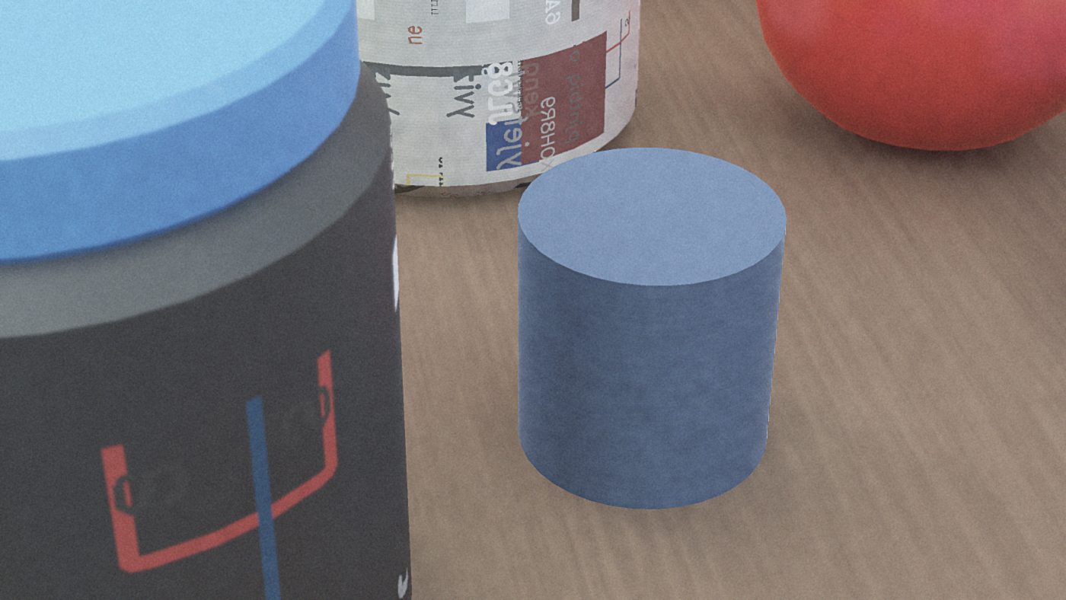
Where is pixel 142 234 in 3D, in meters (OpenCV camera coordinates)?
(-0.039, -0.007, 0.190)

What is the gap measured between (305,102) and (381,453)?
0.052 m

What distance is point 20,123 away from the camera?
0.596 feet

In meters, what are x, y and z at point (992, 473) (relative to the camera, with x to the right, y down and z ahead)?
(0.073, 0.027, 0.298)

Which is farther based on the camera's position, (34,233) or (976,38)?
(976,38)

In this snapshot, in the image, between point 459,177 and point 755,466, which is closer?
point 755,466

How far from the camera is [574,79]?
358 mm

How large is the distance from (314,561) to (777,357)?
0.404 ft

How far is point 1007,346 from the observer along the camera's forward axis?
12.87 inches

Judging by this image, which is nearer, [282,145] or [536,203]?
[282,145]

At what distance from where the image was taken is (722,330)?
0.275m

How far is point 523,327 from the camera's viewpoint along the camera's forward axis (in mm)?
289

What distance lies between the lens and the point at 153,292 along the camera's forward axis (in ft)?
0.627

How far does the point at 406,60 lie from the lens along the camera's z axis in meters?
0.346

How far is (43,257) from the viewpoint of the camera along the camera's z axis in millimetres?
188

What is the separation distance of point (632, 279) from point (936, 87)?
0.108m

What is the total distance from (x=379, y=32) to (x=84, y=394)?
0.537ft
